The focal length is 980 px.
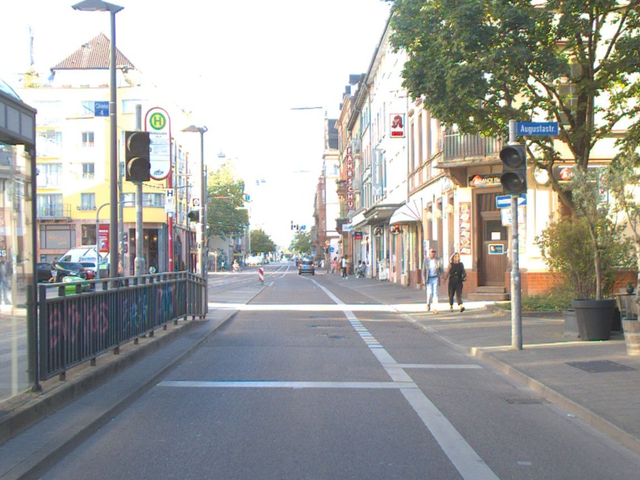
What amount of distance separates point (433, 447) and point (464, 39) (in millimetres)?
15866

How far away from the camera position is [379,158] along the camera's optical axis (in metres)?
59.9

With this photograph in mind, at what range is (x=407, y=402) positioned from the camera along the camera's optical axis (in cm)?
1012

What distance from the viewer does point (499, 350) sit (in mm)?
15008

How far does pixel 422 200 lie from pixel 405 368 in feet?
93.9

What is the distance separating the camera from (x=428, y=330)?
20828 millimetres

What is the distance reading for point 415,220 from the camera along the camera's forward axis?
46.2 m

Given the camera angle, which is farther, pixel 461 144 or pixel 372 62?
pixel 372 62

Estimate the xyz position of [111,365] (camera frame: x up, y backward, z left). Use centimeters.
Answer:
(-139, -1143, 244)

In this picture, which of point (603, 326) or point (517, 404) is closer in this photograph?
point (517, 404)

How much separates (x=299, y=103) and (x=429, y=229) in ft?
38.4

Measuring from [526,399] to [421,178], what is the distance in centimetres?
3204

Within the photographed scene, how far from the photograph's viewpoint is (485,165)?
3154 centimetres

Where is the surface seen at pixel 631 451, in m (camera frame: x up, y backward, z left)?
(-1.59, -7.68, -2.46)

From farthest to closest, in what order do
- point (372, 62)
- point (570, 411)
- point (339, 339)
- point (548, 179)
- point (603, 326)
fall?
1. point (372, 62)
2. point (548, 179)
3. point (339, 339)
4. point (603, 326)
5. point (570, 411)

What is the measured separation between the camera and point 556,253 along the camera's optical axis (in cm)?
1851

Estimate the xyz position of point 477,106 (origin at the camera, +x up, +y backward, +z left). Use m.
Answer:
(3.39, -26.00, -4.18)

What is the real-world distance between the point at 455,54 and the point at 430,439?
1698cm

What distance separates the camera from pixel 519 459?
7.31 meters

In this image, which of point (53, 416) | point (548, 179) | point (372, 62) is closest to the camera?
point (53, 416)

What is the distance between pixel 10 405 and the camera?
7.96 meters

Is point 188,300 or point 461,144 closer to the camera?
point 188,300

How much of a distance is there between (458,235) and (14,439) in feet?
85.6
